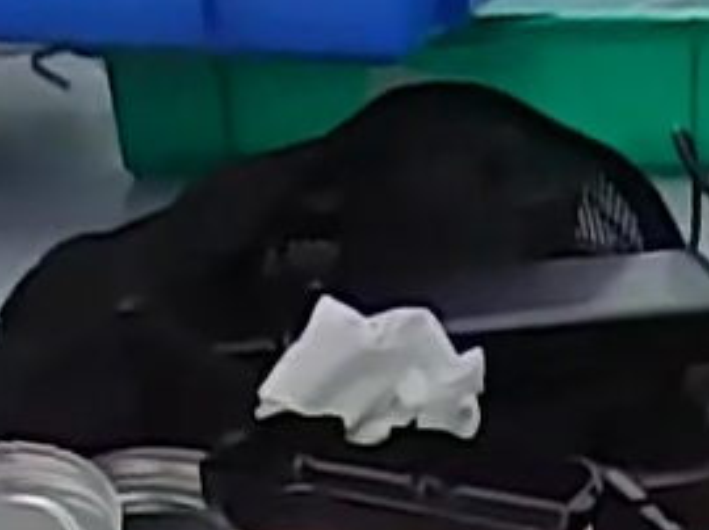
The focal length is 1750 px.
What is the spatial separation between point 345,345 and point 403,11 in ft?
0.904

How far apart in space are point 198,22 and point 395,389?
20.7 cm

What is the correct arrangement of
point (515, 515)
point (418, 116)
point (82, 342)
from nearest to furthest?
1. point (515, 515)
2. point (82, 342)
3. point (418, 116)

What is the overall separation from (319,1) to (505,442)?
0.262m

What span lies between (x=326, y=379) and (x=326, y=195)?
17.4 cm

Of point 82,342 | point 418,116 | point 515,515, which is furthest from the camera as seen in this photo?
point 418,116

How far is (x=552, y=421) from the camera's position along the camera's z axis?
1.753 ft

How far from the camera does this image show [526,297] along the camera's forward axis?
0.567 m

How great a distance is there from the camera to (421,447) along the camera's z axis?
0.517 meters

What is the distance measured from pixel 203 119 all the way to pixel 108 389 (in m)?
0.317

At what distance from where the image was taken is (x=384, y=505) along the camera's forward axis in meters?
0.501

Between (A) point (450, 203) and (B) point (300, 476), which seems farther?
(A) point (450, 203)

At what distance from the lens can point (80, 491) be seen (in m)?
0.518

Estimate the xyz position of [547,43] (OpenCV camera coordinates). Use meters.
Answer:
(0.083, -0.095, 0.758)

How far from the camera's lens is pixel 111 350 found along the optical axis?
55.5 centimetres

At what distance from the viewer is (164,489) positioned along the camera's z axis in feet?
1.801

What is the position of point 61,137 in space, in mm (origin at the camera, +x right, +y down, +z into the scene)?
(-166, -72, 1003)

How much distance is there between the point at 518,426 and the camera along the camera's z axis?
0.525m

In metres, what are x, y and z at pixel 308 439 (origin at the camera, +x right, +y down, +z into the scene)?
(-0.014, 0.053, 0.526)

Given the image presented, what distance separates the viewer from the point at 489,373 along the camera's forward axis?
21.40 inches

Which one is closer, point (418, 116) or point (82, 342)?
point (82, 342)

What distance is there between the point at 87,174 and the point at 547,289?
510 millimetres

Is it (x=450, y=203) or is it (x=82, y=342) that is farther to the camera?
(x=450, y=203)
